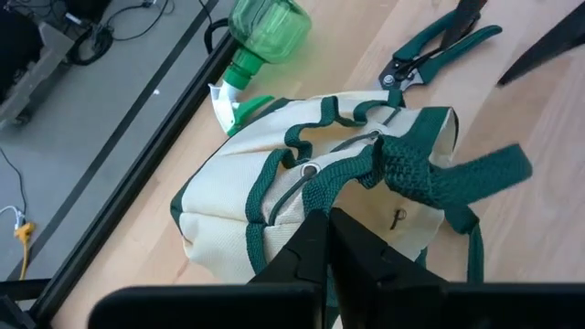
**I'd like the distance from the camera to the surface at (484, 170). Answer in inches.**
About 4.4 inches

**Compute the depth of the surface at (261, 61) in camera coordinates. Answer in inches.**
About 13.8 inches

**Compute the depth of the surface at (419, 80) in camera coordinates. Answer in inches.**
About 12.4 inches

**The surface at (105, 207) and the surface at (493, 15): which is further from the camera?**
The surface at (105, 207)

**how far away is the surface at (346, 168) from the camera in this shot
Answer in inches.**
About 4.7 inches

